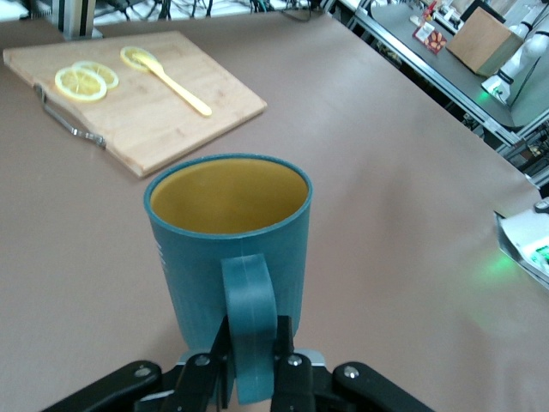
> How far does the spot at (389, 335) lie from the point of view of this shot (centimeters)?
46.3 centimeters
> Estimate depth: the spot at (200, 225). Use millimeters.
194 millimeters
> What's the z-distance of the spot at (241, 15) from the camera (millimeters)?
929 millimeters
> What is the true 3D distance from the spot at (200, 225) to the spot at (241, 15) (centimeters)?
92.2 centimeters
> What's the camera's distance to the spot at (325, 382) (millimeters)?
112 millimeters
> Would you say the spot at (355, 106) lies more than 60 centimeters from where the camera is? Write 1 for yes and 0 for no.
1
